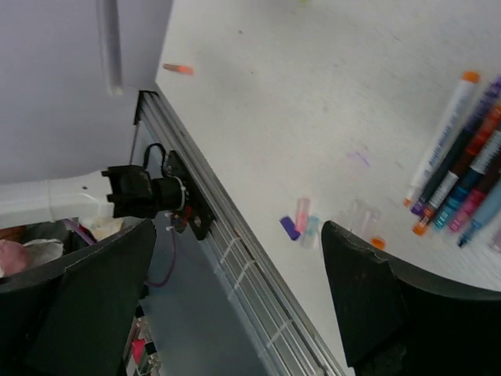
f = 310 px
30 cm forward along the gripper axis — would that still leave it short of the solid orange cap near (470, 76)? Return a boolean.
False
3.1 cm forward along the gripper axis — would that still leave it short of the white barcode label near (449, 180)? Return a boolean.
True
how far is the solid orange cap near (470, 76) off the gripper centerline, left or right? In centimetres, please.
right 16.6
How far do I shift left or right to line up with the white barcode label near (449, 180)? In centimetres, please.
right 16.0
